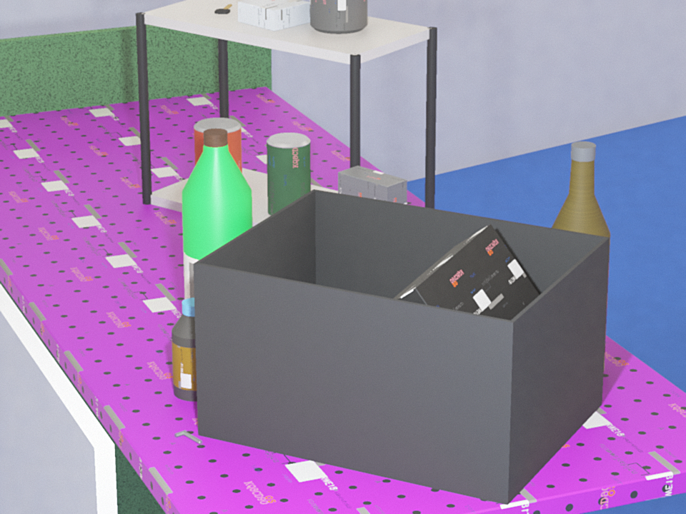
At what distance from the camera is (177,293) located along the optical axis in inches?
115.43

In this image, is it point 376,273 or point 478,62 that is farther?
point 478,62

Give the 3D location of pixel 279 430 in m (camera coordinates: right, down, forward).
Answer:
(-0.075, 0.202, 2.441)

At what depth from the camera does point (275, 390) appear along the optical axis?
2425mm

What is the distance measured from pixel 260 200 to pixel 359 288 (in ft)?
1.99

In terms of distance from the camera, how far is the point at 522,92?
6.39 meters

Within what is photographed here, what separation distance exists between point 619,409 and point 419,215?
0.34 meters

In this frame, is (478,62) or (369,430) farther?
(478,62)

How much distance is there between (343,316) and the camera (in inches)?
92.49

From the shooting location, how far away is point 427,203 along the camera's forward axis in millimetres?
3188

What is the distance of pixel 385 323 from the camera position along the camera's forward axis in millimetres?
2326

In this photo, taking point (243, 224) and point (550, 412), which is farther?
point (243, 224)

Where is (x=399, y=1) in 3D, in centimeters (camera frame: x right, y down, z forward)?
(16.1, -73.6, 600.7)

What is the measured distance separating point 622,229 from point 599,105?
34.66 inches

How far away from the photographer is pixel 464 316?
7.470 ft

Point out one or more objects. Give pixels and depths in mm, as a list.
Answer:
- hex key (188, 436): 2489 mm

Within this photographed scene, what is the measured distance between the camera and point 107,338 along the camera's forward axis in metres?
2.78

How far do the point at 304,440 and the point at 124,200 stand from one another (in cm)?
97.5
